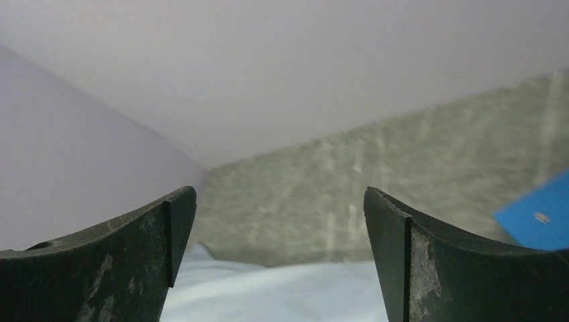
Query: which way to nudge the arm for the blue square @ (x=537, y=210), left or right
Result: Right.
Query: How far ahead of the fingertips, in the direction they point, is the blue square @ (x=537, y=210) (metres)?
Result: 0.066 m.
